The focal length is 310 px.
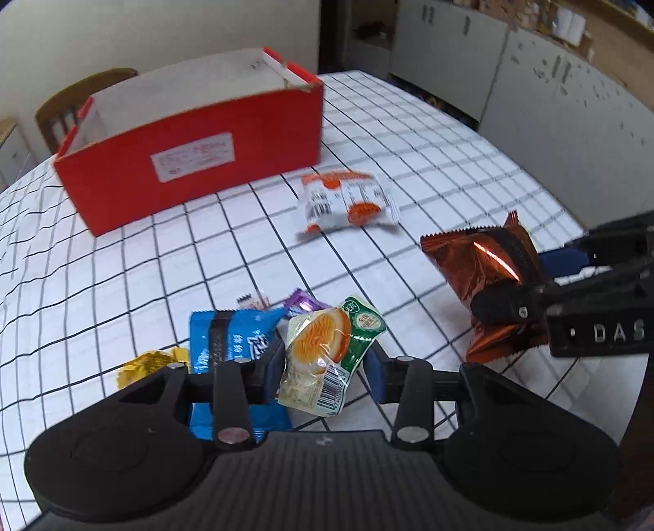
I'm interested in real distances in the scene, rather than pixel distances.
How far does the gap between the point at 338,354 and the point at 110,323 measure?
20.6cm

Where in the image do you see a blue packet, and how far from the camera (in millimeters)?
[229, 339], 186 millimeters

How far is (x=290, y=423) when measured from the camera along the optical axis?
0.599 ft

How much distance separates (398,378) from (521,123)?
6.887 feet

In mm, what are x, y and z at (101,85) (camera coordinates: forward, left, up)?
(686, 755, 639)

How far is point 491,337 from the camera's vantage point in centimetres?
15.0

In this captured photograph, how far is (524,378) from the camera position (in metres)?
0.204

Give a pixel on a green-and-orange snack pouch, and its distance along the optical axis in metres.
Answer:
(327,351), 0.142 metres

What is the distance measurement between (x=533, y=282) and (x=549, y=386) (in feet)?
0.453

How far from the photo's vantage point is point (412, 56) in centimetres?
192.7

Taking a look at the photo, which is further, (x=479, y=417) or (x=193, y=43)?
(x=193, y=43)

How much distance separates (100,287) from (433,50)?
2469mm

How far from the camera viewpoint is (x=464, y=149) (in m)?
0.406

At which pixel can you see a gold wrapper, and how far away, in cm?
(149,363), 16.5 cm

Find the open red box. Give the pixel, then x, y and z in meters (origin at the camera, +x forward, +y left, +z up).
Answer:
[196, 159], at (0.268, 0.125, 0.110)

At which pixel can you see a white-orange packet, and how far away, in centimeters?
(348,201), 27.4 centimeters

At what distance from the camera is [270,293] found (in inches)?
9.64

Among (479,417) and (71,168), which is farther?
(71,168)

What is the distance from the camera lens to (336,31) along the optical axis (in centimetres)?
238.9

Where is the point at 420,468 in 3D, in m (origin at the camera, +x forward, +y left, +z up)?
(0.049, -0.019, -0.038)

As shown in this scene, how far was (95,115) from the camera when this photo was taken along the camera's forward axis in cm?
30.4

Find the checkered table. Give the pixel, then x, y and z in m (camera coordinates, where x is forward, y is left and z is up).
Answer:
[122, 266], at (0.252, 0.196, 0.006)
